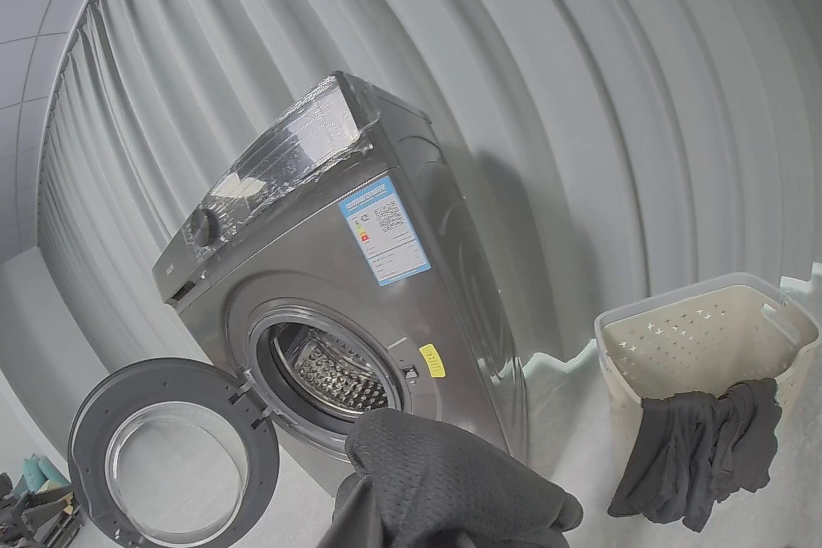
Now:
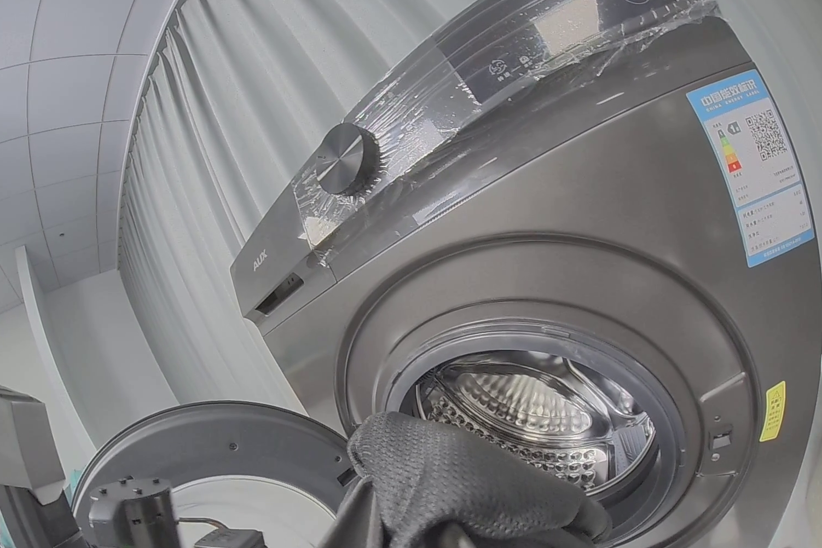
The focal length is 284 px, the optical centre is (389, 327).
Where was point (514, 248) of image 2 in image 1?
[280, 275]
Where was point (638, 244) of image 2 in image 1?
[328, 275]
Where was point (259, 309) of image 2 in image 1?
[173, 298]
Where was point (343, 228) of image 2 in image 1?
[209, 260]
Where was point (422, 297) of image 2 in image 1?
[252, 295]
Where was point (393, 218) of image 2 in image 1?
[229, 258]
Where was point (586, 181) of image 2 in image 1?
[300, 248]
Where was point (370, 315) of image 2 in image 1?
[231, 303]
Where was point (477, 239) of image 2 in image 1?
[265, 271]
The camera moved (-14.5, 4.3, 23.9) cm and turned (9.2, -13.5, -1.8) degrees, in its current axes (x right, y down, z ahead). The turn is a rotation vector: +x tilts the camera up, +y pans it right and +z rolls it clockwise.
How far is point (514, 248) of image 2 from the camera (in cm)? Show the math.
Same point in image 1: (280, 275)
Lens distortion: too large to triangulate
Depth by eye ≈ 18.5 cm
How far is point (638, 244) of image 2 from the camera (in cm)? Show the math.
Same point in image 1: (328, 275)
Lens distortion: too large to triangulate
Depth by eye ≈ 13.7 cm
